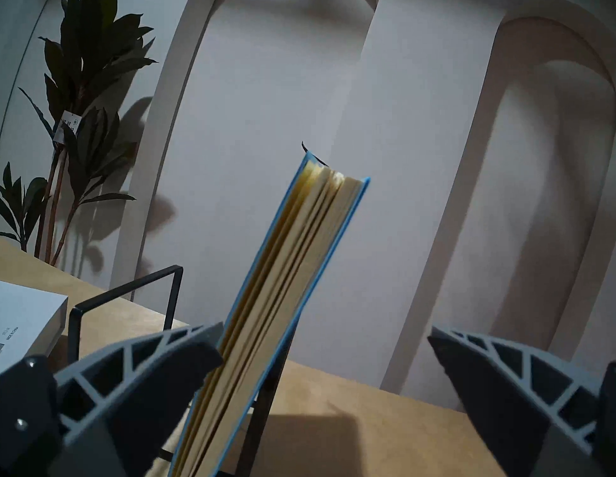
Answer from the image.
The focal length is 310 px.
Depth-wise, the spot at pixel <610, 202> exceeds the spot at pixel <336, 389> by 75.1 centimeters.
Between the spot at pixel <417, 187> and the spot at pixel <291, 366>, the one more in the foreground is the spot at pixel <291, 366>.
The straight-line distance between the spot at pixel <336, 389> and the spot at pixel <523, 99> is 153.2 centimeters.
Measured from the camera, the farther of the spot at pixel <409, 406> and the spot at pixel <409, 231> is the spot at pixel <409, 231>.
